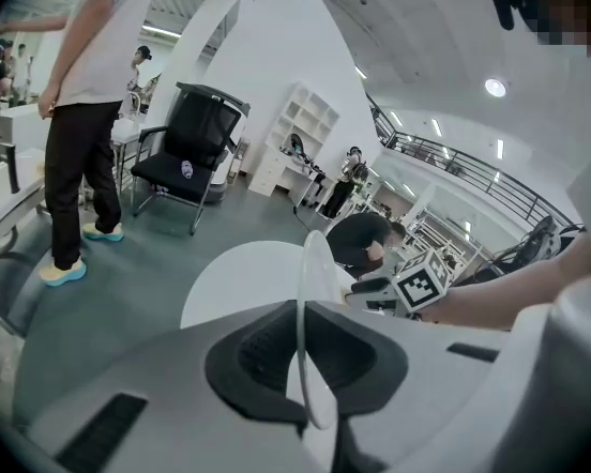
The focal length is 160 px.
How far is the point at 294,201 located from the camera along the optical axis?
9.869 ft

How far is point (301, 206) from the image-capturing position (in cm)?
312.5

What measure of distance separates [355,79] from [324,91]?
751mm

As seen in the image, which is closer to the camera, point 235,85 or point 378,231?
point 378,231

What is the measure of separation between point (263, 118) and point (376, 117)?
4.353m

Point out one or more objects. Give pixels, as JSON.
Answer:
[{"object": "plate", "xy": [304, 275]}]

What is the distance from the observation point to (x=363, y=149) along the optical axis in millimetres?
3161

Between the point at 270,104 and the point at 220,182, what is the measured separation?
5.383ft

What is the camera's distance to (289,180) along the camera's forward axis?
10.187 feet

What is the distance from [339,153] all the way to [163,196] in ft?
10.244

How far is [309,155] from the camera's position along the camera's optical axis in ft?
9.314

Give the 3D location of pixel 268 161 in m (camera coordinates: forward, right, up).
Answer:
(2.222, -0.411, 1.115)

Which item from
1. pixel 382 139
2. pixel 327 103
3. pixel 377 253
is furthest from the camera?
pixel 382 139

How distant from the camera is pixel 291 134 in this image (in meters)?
2.452

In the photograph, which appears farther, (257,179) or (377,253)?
(257,179)

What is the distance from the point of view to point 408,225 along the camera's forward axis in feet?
13.909

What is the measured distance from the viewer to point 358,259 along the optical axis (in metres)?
1.375

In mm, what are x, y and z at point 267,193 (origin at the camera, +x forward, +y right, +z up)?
(2566, -469, 710)
